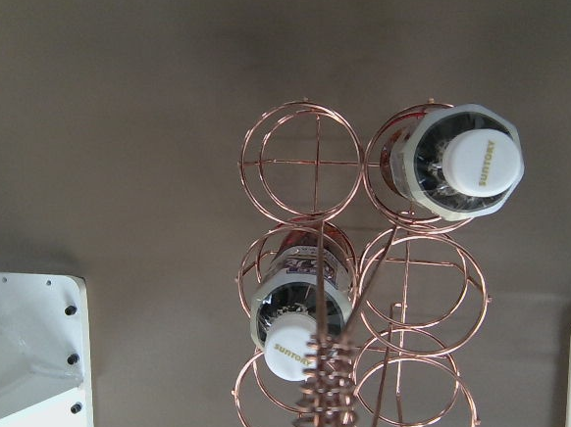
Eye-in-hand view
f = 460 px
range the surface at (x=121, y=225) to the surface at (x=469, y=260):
36.8 cm
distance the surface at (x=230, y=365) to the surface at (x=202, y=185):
20.2 cm
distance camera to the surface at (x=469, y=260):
45.1 cm
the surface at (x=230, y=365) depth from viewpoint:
50.6 cm
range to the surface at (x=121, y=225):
50.4 cm
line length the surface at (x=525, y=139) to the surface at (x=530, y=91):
4.4 cm
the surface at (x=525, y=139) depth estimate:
43.0 cm
